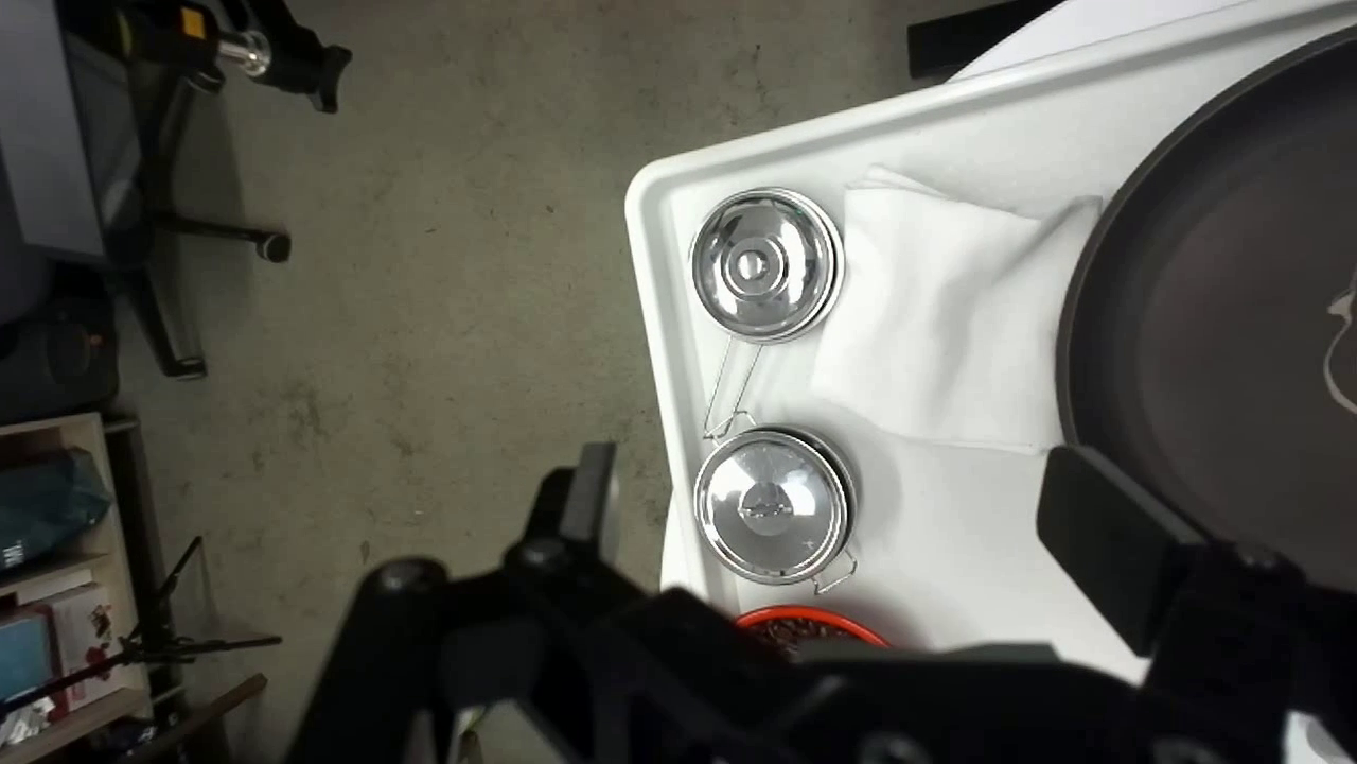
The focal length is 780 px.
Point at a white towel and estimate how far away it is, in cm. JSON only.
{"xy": [935, 362], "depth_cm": 47.9}
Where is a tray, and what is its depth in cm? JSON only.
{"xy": [1024, 136], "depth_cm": 45.1}
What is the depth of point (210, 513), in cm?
202.9
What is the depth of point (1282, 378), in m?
0.41
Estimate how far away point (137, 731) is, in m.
2.11
